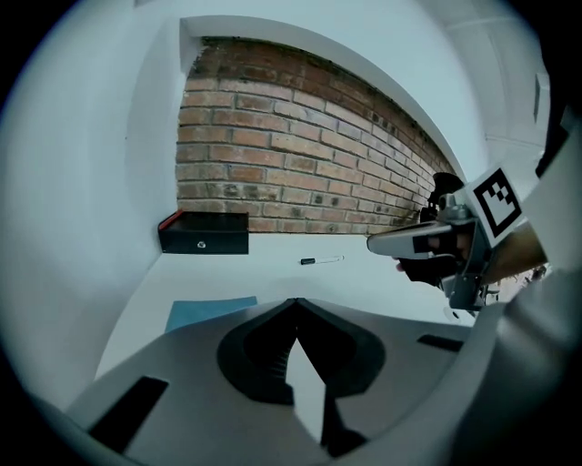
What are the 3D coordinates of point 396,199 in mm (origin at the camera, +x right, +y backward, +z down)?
(588, -672, -183)

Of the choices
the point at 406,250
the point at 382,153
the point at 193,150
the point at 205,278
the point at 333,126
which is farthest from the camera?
the point at 382,153

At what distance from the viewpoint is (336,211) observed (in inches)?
22.67

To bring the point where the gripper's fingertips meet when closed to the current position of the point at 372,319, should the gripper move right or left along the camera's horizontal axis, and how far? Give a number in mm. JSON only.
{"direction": "right", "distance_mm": 35}

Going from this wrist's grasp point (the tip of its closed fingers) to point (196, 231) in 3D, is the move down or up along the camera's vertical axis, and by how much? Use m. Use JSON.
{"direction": "up", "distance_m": 0.053}

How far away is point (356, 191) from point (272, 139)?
0.410m

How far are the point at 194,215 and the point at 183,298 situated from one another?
0.281m

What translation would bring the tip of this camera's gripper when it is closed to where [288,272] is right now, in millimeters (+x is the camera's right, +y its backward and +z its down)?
(-20, -216, 46)

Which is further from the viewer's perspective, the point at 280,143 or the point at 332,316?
the point at 280,143

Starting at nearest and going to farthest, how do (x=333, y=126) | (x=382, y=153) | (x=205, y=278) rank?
(x=205, y=278)
(x=333, y=126)
(x=382, y=153)

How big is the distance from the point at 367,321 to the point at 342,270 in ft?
1.061

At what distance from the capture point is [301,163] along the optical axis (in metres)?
0.453

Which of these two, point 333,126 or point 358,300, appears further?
point 333,126

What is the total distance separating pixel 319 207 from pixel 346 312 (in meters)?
0.496

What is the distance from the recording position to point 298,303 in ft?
0.322

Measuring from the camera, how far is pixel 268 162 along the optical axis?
420 millimetres

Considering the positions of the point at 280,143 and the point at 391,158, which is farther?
the point at 391,158

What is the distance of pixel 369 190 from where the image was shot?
58.8cm

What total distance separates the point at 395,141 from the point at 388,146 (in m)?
0.065

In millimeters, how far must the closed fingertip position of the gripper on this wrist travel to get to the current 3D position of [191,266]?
302

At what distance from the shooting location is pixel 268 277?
0.982 ft

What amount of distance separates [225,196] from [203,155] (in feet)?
0.492

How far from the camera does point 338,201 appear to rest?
0.559m

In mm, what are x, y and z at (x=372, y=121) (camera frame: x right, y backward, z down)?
(344, -455, -482)

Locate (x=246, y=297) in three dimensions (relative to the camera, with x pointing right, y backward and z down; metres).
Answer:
(-0.088, -0.238, 0.124)

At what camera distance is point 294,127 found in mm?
396

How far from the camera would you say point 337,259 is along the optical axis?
0.405 metres
